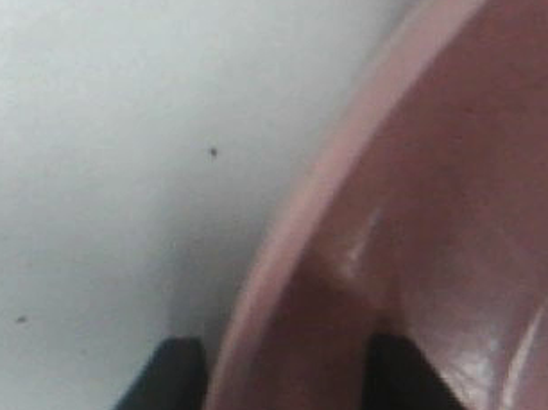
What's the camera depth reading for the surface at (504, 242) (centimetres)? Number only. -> 11.4
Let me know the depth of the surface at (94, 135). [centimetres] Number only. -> 11.1
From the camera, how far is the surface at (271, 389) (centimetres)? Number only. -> 11.8
